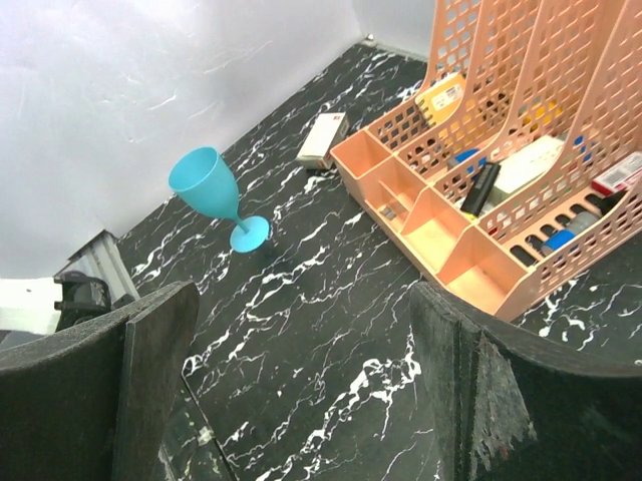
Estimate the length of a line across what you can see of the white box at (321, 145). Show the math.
Actual span ≈ 11.8 cm
Opposite edges: (310, 169), (338, 113)
Span in pixels = √((338 - 310)² + (169 - 113)²) = 63 px
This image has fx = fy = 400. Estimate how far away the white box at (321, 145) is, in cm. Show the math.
Distance = focal length × actual span / span in pixels = 400 × 11.8 / 63 = 74.9 cm
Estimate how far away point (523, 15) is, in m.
0.486
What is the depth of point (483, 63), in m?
0.506
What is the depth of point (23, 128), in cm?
65.7
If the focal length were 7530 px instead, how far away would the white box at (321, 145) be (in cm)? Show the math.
Distance = focal length × actual span / span in pixels = 7530 × 11.8 / 63 = 1410.4 cm
